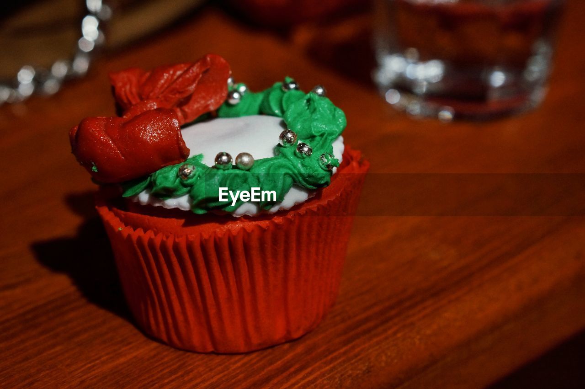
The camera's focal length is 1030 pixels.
- Would you say the pleated paper cup at <234, 267> sits under 40 cm away from the camera? True or false?
- True
- Would you say the red fondant ribbon loop at <173, 87> sits under 50 cm away from the camera? True or false?
- True
- Would you say the frosted cupcake top at <213, 146> sits under 20 cm away from the camera? True or false?
- False
- Would you say the red fondant bow at <149, 119> sits under 40 cm away from the camera? True or false?
- True
- Would you say the green icing wreath at <264, 170> sits under 14 cm away from the camera? True or false?
- False
- Would you say the cupcake at <221, 204> sits under 60 cm away from the camera? True or false?
- True
- am i right that pixel <66, 184> is further from camera than pixel <178, 80>
True or false?
- True
- What distance separates pixel <137, 277> from the camera (cm)?
- Depth: 27.3 cm.
